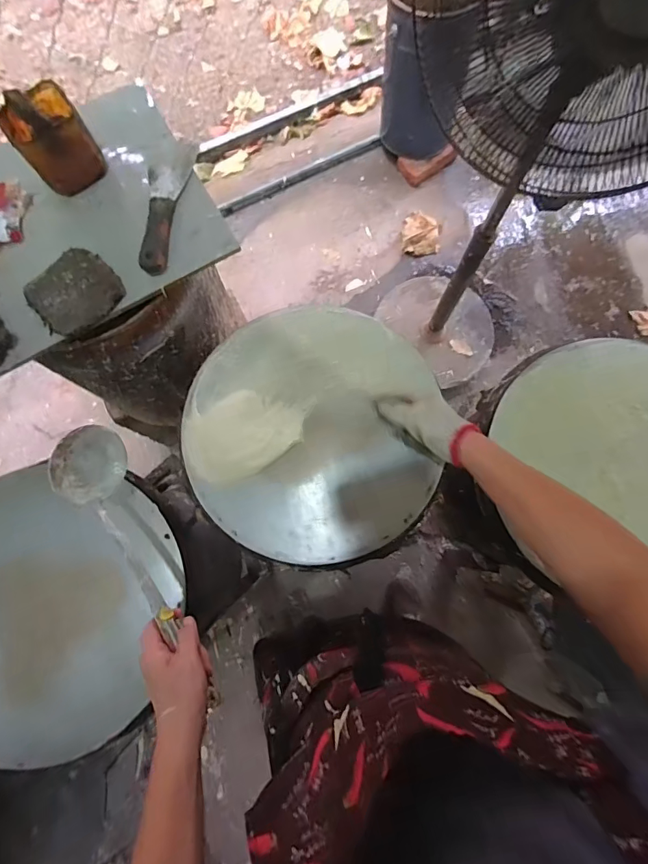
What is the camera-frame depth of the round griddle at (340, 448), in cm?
63.7
